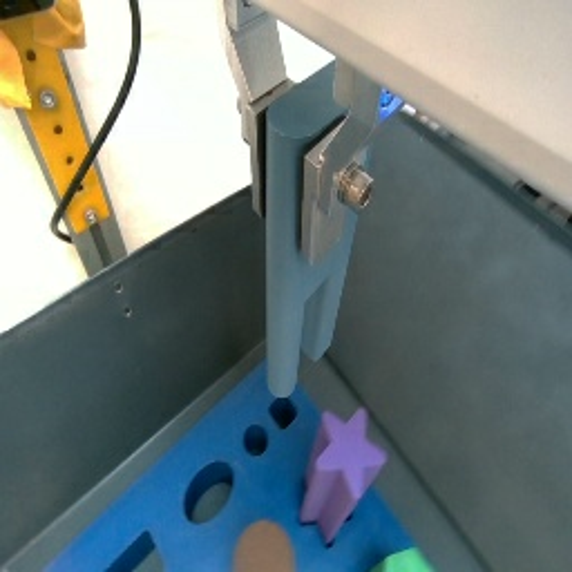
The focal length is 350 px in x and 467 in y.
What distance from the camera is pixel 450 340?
342mm

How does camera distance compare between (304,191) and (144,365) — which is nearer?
(304,191)

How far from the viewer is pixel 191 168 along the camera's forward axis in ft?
1.214

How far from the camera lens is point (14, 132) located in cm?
26.7

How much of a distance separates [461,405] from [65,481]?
0.371 m

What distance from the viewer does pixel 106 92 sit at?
299 mm

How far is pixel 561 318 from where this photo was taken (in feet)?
0.970

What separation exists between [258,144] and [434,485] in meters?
0.322

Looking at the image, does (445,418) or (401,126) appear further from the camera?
(401,126)

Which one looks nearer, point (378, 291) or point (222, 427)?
point (222, 427)

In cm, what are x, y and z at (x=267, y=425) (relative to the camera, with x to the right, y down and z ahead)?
(-1.1, 9.7, 32.3)

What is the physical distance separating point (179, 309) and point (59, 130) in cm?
14.5

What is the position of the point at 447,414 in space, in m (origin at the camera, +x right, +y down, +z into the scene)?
(0.165, 0.095, 0.339)

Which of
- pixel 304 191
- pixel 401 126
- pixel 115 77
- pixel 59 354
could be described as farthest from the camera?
pixel 401 126

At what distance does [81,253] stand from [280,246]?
23.1 centimetres

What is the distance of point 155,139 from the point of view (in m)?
0.330

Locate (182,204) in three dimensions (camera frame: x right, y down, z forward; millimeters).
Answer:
(-107, -68, 385)

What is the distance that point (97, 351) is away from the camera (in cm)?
29.2

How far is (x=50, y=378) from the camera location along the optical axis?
0.273 metres

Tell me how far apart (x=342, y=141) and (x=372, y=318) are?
0.287 metres

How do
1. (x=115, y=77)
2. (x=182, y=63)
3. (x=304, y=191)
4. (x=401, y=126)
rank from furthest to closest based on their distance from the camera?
(x=401, y=126)
(x=182, y=63)
(x=115, y=77)
(x=304, y=191)

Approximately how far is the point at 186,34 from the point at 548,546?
464 millimetres

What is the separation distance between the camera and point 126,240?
36.0cm
